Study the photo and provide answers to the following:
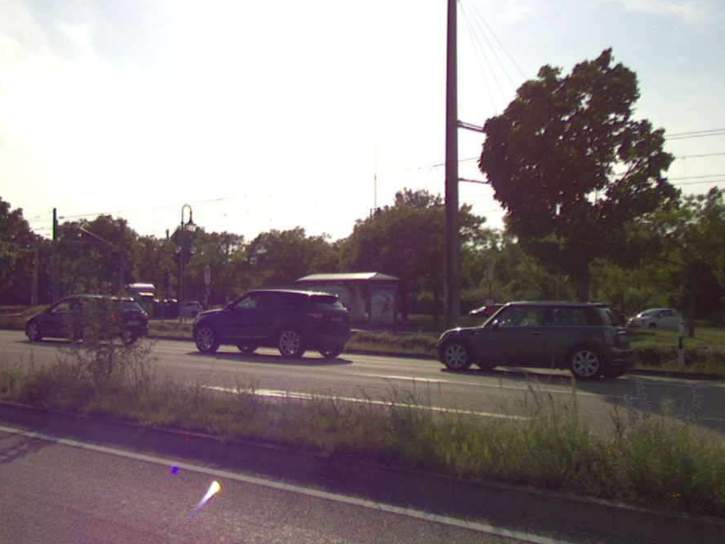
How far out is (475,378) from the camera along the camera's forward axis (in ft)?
47.8

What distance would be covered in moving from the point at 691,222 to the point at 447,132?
65.3ft

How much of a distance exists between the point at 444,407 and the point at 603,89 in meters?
11.7

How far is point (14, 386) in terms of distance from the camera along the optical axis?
30.1 ft

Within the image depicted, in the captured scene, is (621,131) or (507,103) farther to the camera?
(507,103)

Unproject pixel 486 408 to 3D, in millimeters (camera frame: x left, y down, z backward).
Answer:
(-1385, 1530, -9771)

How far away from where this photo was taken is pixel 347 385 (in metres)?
12.4

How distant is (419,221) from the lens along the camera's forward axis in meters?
55.1

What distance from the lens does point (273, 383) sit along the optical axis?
12.1 m

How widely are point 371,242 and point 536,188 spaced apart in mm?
33377

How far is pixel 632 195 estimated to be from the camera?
1886 cm

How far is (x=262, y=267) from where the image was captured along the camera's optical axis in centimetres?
7507

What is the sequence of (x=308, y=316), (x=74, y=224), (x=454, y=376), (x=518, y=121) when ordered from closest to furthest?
(x=454, y=376) → (x=308, y=316) → (x=518, y=121) → (x=74, y=224)

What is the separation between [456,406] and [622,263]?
34.2 ft

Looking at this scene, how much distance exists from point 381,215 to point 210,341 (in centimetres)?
4175

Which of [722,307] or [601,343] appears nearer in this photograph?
[601,343]

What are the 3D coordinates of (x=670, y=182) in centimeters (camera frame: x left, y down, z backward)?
(-670, -194, -1954)

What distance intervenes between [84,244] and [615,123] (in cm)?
5847

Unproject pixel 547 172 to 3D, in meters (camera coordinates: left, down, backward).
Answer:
(-4.50, -2.41, -21.40)

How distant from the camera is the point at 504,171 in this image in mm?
19793

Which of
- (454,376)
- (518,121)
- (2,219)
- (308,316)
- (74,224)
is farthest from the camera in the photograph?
(74,224)

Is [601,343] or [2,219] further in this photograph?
[2,219]

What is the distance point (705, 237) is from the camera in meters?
41.6
